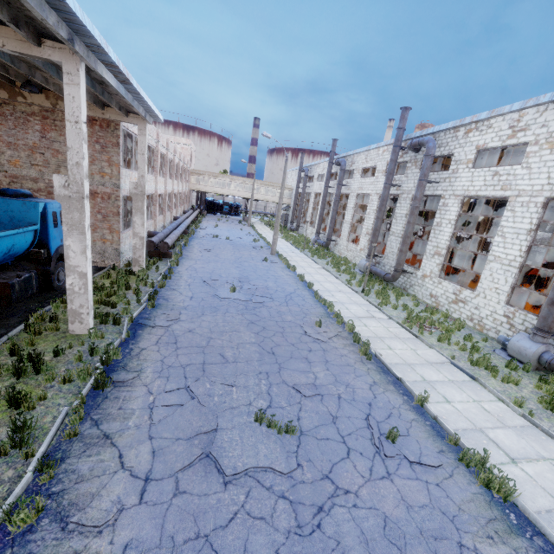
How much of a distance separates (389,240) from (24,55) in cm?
2255

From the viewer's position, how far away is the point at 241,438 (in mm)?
6008

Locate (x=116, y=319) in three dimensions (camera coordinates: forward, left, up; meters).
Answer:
(9.80, 5.68, -1.52)

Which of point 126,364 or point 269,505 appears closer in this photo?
point 269,505

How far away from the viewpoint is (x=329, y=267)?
2481 centimetres

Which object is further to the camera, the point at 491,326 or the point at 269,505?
the point at 491,326

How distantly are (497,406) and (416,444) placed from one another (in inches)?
158

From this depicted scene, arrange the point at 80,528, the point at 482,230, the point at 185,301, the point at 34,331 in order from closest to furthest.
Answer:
the point at 80,528 < the point at 34,331 < the point at 185,301 < the point at 482,230

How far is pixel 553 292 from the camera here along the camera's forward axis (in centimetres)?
1070

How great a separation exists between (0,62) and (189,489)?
49.8 feet

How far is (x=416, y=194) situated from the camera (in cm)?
1853

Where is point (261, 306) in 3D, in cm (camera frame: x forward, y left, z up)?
(1351, 74, -146)

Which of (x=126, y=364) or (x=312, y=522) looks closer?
(x=312, y=522)

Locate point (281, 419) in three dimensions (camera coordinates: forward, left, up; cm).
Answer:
(677, -12, -348)

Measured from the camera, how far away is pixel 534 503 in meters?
5.61

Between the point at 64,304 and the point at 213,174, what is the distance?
148 ft

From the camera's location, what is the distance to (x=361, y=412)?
7414 millimetres

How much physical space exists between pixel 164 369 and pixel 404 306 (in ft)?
43.7

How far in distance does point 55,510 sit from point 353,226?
30550mm

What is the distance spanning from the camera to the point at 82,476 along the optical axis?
4840mm

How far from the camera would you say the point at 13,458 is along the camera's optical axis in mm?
4961

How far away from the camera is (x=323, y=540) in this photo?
4.45 meters

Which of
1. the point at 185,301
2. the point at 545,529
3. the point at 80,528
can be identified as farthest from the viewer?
the point at 185,301
